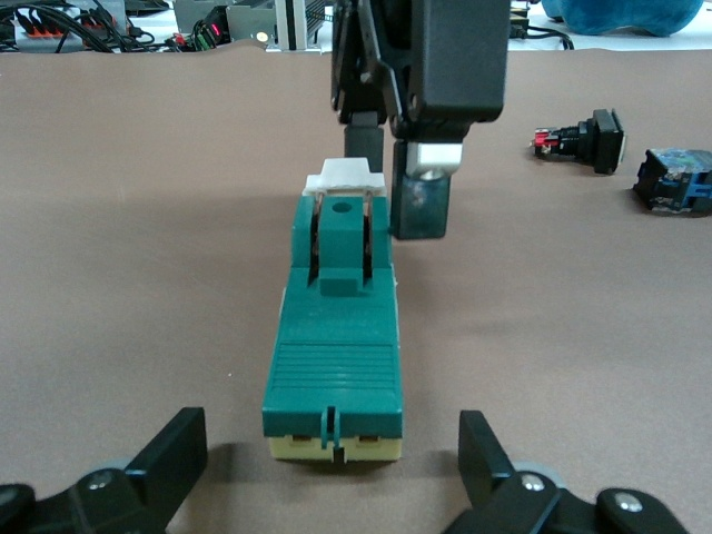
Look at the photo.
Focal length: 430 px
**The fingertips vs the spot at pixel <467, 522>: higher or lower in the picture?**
higher

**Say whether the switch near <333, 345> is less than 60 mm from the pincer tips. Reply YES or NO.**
YES

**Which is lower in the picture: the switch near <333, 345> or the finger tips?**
the finger tips

